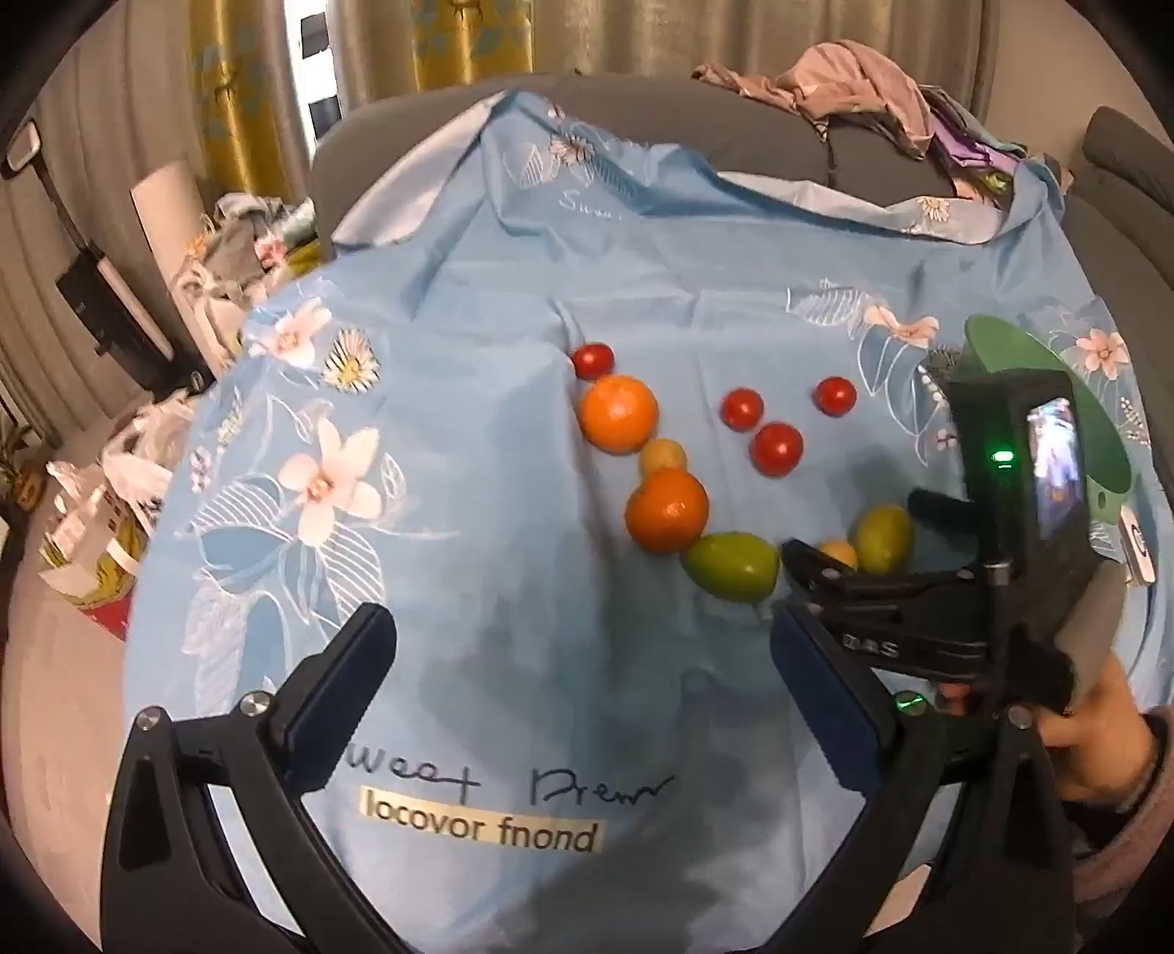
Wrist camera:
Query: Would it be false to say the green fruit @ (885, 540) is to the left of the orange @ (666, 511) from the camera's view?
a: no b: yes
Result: b
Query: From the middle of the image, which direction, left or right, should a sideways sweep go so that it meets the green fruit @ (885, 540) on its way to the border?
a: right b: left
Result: a
